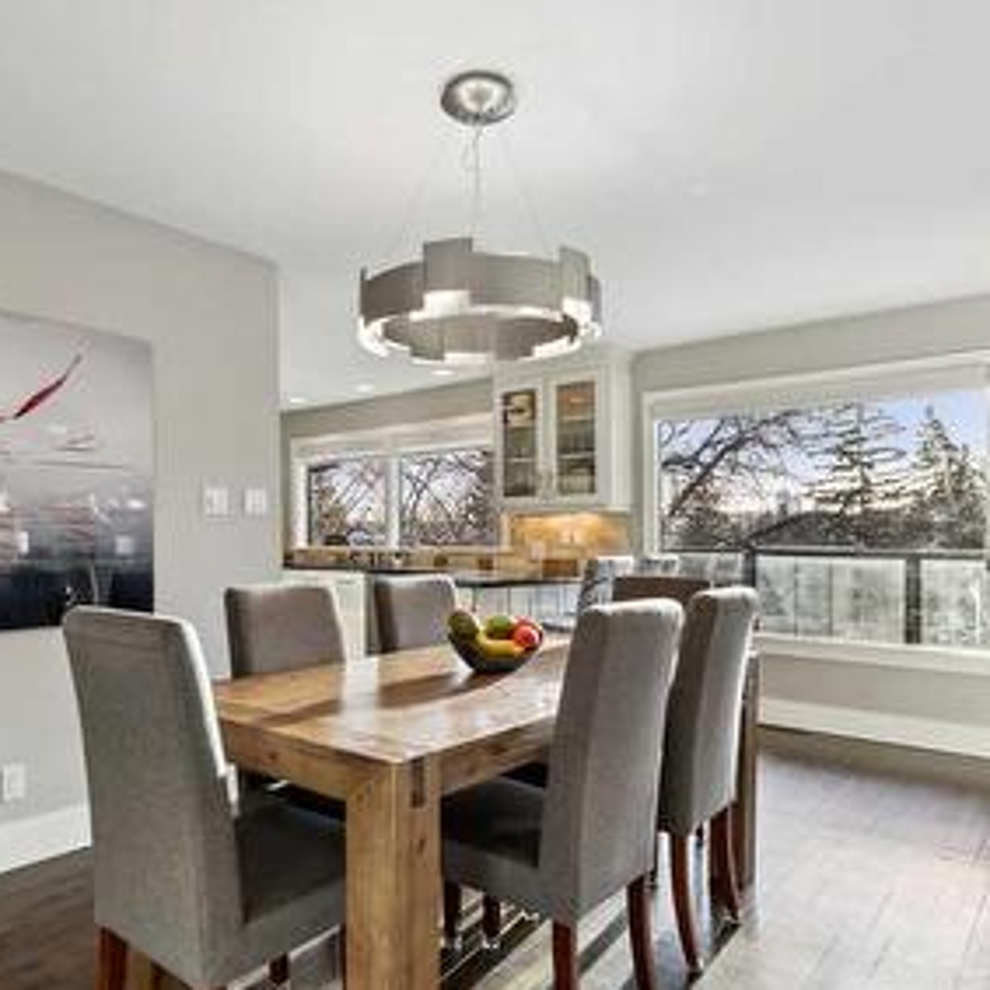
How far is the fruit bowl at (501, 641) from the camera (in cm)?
239.3
